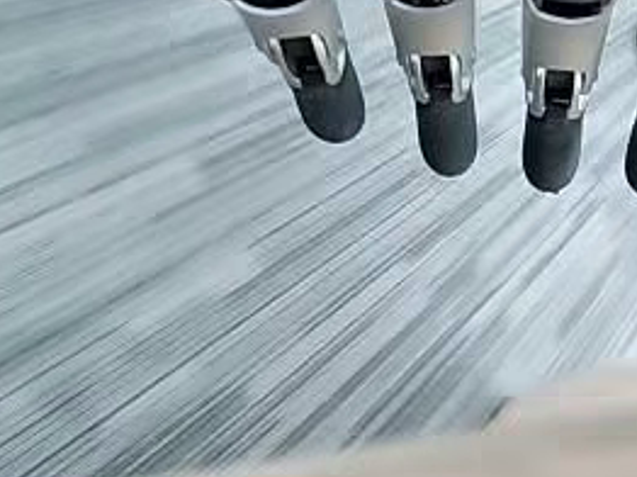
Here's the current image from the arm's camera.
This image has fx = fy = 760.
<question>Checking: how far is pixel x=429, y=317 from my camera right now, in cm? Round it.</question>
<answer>around 108 centimeters</answer>
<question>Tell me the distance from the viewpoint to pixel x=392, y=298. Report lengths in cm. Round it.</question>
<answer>around 104 centimeters</answer>
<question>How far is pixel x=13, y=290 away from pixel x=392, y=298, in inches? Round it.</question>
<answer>around 18 inches</answer>
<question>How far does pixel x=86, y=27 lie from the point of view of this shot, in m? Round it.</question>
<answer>around 0.89 meters</answer>
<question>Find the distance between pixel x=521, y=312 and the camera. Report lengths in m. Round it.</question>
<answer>around 1.22 meters</answer>
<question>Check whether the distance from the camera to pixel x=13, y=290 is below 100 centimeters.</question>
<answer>yes</answer>
